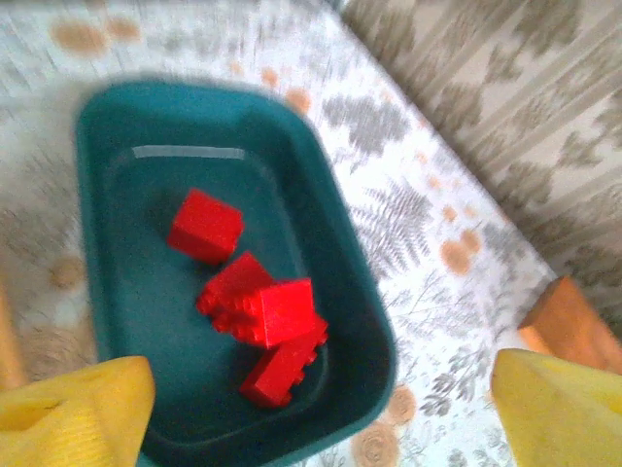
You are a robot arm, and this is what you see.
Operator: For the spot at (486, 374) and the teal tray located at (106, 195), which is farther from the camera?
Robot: Farther: the spot at (486, 374)
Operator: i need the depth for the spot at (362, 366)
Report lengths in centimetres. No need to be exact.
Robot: About 25 centimetres.
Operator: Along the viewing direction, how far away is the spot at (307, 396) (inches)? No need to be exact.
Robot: 10 inches.
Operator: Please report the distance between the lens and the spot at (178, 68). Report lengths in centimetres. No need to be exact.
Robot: 35 centimetres from the camera.
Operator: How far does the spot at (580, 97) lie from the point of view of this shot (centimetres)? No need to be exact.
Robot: Around 43 centimetres.
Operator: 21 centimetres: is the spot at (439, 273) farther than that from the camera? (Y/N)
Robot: Y
